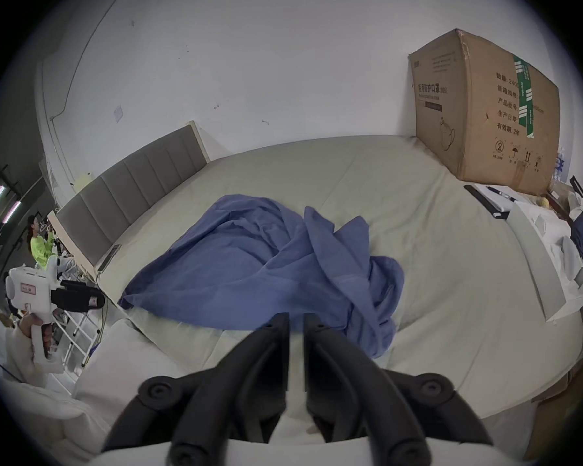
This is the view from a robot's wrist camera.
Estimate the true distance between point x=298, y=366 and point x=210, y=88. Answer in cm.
Roughly 152.8 centimetres in a straight line.
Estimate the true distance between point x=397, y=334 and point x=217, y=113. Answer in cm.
Roughly 150.0 centimetres in a straight line.
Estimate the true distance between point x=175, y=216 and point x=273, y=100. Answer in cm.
Roughly 89.0 centimetres in a straight line.
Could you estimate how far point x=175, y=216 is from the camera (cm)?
The depth is 64.5 centimetres.
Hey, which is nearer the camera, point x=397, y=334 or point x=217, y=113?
Point x=397, y=334, I think.
